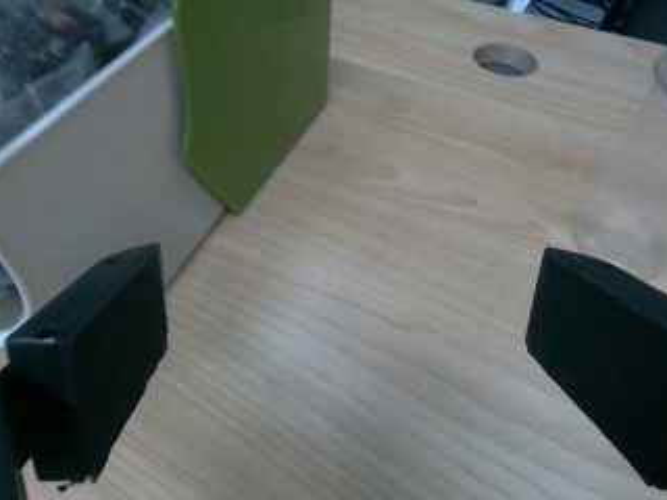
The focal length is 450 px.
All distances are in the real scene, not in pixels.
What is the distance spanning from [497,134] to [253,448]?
0.809ft

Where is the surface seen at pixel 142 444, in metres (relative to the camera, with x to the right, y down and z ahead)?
(-0.077, 0.079, 0.176)

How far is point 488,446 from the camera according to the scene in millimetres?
186

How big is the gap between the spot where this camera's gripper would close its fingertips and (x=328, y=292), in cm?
11.3

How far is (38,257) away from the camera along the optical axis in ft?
0.441

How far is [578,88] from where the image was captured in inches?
13.62

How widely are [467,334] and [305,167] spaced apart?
136 millimetres

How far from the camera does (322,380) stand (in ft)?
0.649

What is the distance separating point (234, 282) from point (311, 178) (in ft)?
0.279

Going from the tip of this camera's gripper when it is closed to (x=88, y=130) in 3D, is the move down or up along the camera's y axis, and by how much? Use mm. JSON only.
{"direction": "up", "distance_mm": 46}

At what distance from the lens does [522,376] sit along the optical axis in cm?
20.5

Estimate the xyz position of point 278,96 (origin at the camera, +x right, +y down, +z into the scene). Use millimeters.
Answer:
(-30, -83, 244)

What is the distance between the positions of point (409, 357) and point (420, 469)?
4.7 cm

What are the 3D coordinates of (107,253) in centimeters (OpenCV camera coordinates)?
(-8.6, 0.1, 16.6)

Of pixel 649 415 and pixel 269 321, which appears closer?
pixel 649 415

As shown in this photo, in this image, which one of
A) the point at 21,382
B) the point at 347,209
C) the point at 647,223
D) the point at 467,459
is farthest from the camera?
the point at 347,209

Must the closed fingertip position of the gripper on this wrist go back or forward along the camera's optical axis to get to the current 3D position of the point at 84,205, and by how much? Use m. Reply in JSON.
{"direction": "forward", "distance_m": 0.032}

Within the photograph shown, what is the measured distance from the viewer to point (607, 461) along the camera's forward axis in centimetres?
18.6

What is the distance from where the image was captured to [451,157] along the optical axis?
29.2cm

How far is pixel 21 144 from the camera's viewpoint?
11.5 cm

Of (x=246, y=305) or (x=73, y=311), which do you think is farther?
(x=246, y=305)

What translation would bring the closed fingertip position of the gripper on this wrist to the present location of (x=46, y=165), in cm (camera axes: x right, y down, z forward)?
(-8.4, -3.3, 1.2)

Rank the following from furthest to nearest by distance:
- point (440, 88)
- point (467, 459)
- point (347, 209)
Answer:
1. point (440, 88)
2. point (347, 209)
3. point (467, 459)

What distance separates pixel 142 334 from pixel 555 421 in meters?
0.179

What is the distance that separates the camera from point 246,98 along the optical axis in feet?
0.698

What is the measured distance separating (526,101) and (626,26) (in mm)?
628

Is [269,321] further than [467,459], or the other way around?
[269,321]
